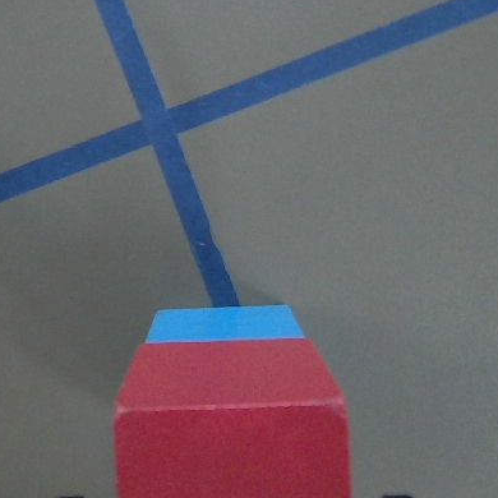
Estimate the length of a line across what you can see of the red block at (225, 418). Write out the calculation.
Actual span: about 5.0 cm
Edge pixels: (115, 418), (346, 418)
Span in pixels = 346 - 115 = 231 px
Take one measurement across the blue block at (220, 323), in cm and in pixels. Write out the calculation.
Actual span: about 4.8 cm
Edge pixels: (152, 326), (296, 321)
Span in pixels = sqrt((296 - 152)^2 + (326 - 321)^2) = 144 px
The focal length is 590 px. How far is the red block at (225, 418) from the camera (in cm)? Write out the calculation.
Distance from the camera = focal length * actual span / span in pixels = 590 * 5.0 / 231 = 12.8 cm
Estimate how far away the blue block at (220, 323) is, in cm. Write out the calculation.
Distance from the camera = focal length * actual span / span in pixels = 590 * 4.8 / 144 = 19.7 cm
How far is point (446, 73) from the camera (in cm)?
21.7
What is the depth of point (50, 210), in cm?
22.3
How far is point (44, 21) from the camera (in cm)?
21.9
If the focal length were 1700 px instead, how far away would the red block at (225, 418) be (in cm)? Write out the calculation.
Distance from the camera = focal length * actual span / span in pixels = 1700 * 5.0 / 231 = 36.8 cm
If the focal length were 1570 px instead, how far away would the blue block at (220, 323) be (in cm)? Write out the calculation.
Distance from the camera = focal length * actual span / span in pixels = 1570 * 4.8 / 144 = 52.3 cm
